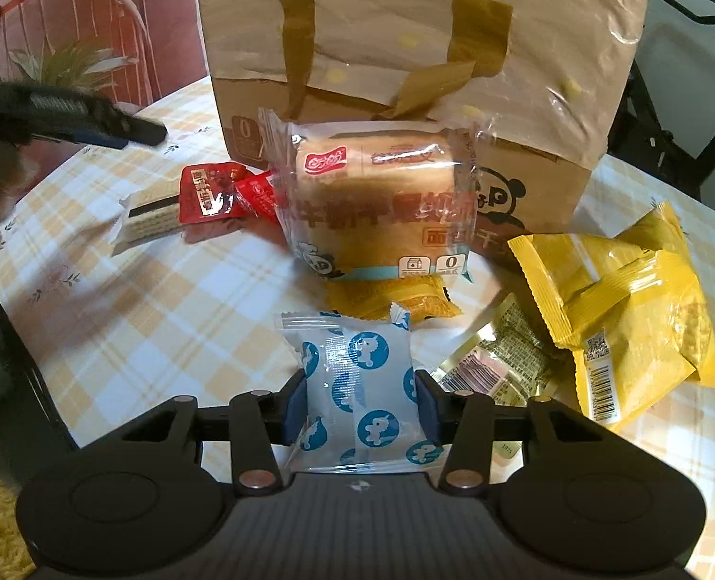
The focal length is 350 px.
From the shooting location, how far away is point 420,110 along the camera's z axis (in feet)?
0.519

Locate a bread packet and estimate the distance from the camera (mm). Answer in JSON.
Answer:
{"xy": [378, 202], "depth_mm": 150}

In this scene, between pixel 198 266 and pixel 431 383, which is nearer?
pixel 431 383

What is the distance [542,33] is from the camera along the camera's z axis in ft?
0.349

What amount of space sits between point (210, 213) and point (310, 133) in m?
0.119

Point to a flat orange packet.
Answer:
(391, 297)

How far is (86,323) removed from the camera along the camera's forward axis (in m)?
0.191

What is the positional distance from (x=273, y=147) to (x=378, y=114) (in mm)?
69

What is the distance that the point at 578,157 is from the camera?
140 millimetres

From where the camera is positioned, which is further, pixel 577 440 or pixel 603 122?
pixel 603 122

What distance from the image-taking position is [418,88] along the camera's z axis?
0.447ft

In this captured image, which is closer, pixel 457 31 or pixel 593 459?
pixel 593 459

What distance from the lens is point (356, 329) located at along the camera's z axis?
130 millimetres

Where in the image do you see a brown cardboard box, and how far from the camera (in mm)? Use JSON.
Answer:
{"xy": [411, 51], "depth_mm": 148}

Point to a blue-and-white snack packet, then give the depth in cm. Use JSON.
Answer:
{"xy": [359, 390], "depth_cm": 12.0}

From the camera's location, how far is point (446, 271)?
0.186m

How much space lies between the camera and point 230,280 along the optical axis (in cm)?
21.3

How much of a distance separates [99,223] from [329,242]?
0.246m

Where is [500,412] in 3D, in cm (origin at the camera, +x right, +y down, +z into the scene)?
(3.8, 3.2, 8.4)

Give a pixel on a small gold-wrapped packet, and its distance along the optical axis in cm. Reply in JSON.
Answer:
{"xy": [487, 362], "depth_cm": 16.9}

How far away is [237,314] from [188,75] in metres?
0.595

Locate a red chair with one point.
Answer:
(71, 32)

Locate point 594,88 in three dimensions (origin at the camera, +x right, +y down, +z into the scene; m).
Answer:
(0.105, -0.090, 0.111)
